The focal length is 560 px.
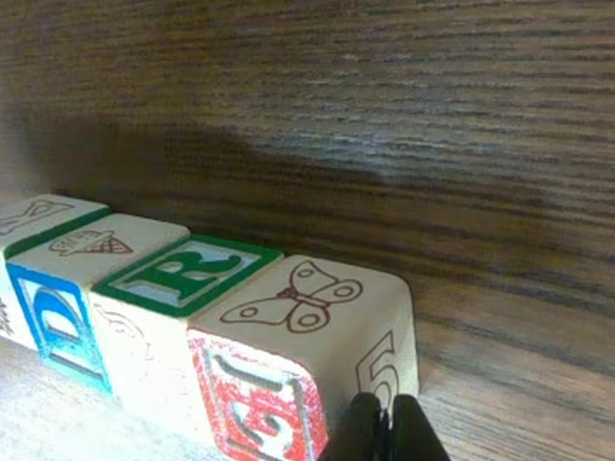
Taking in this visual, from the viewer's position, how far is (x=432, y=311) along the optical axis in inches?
4.19

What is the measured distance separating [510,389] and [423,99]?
0.184 ft

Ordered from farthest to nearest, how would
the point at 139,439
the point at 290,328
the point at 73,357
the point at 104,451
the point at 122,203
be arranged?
1. the point at 104,451
2. the point at 139,439
3. the point at 122,203
4. the point at 73,357
5. the point at 290,328

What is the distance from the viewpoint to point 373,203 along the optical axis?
10.5 cm

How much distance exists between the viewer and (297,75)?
0.343ft

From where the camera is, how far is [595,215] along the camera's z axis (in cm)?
8.0

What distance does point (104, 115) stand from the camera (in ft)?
0.48

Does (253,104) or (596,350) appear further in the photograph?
(253,104)

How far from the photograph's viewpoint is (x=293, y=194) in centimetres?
11.7

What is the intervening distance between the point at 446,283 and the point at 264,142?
4.7cm

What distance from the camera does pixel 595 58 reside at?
72 mm

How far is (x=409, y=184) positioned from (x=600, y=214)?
0.03m

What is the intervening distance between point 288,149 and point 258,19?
0.03 metres

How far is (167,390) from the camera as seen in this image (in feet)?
0.38

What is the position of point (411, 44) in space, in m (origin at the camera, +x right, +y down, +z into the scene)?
(0.017, -0.030, 0.088)

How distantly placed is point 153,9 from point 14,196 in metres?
0.10

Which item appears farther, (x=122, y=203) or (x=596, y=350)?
(x=122, y=203)

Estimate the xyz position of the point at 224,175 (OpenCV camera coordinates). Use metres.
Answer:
(-0.018, -0.012, 0.128)

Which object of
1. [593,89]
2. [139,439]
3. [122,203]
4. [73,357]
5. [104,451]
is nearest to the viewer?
[593,89]

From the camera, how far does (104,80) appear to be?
0.461 ft

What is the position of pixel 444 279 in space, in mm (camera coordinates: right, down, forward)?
(25, 9, 102)

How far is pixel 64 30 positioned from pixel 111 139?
0.03 m

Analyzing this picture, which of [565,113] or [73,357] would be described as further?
[73,357]
